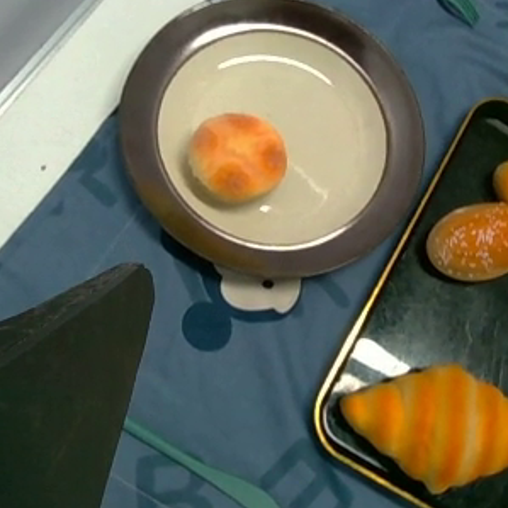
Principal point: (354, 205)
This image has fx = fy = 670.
Question: Locate the small round golden bun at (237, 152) in 3D relative to the camera. Output x, y, z in cm, where the axes are x right, y down, z forward.
Answer: (-8.0, -3.6, 45.6)

